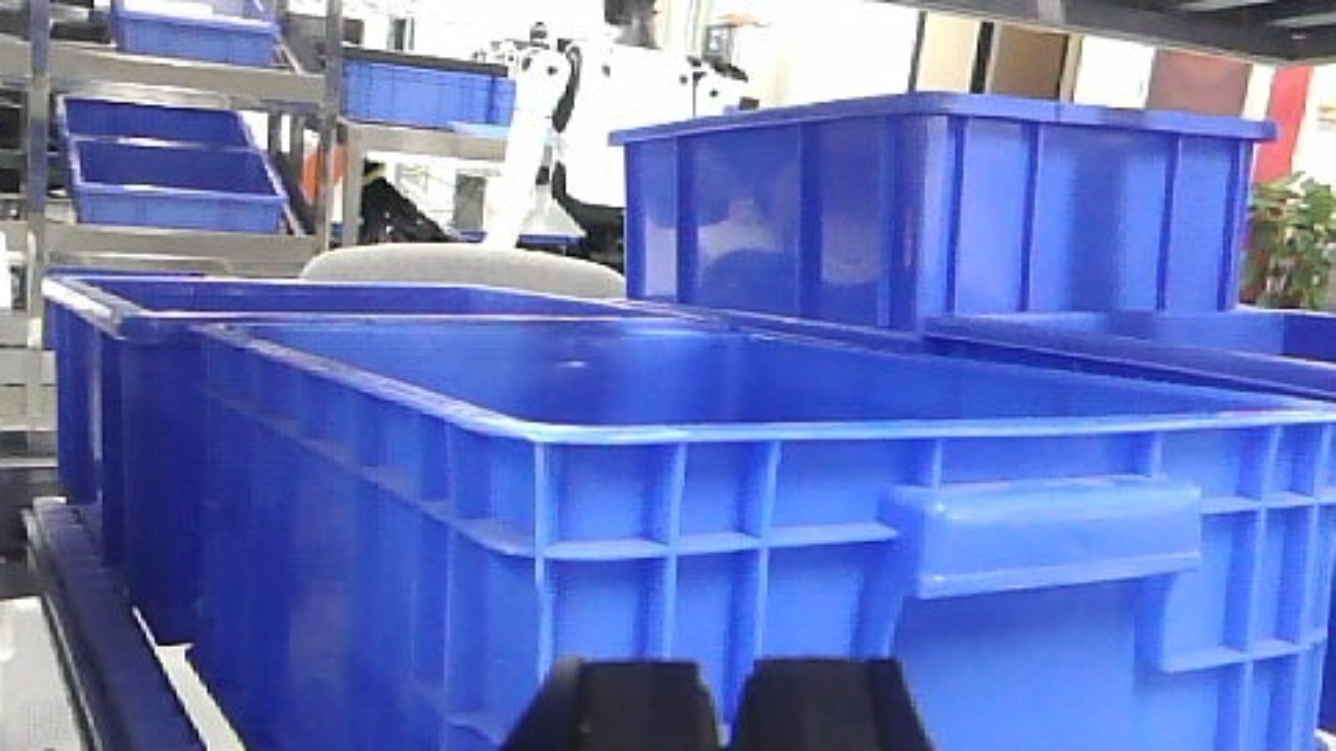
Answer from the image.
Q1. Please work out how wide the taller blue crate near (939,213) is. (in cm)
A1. Looks like 14.6 centimetres.

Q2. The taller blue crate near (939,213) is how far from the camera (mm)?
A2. It's about 902 millimetres away.

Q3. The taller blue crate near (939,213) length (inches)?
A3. It comes to about 21.3 inches.

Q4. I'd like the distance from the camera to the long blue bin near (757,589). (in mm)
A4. The long blue bin near (757,589) sits about 341 millimetres away.

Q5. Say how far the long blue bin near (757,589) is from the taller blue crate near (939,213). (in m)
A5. 0.600 metres or so.

